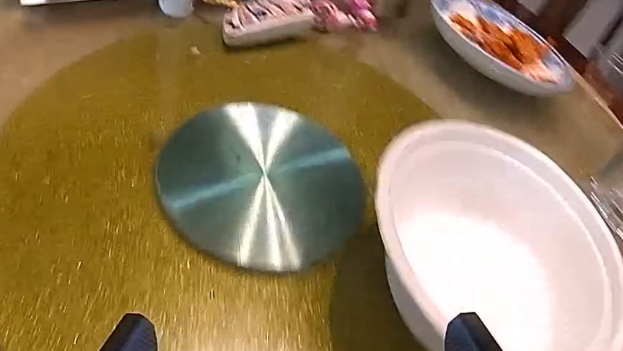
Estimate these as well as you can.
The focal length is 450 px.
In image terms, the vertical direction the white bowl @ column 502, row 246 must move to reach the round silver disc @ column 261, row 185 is up.
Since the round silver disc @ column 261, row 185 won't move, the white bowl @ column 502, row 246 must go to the left in the image to meet it.
